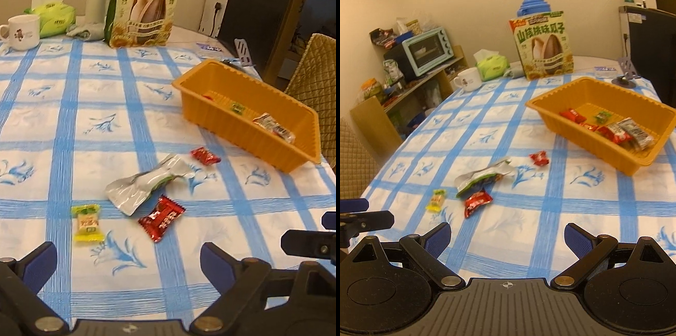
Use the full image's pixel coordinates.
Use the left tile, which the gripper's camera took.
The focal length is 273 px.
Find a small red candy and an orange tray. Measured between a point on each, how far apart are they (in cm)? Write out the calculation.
Small red candy: pixel (205, 155), depth ≈ 39.0 cm
Orange tray: pixel (228, 124), depth ≈ 41.9 cm
Offset in the image plane ≈ 7.4 cm
Depth offset = 41.9 - 39.0 = 2.9 cm
Distance = √(offset in the image plane² + depth offset²) = √(7.4² + 2.9²) = 7.9 cm
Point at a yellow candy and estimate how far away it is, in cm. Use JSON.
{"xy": [86, 222], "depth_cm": 29.1}
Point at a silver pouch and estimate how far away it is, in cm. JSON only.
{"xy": [146, 186], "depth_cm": 32.4}
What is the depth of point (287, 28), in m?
2.189
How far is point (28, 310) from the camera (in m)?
0.064
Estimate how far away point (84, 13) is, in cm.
118.9
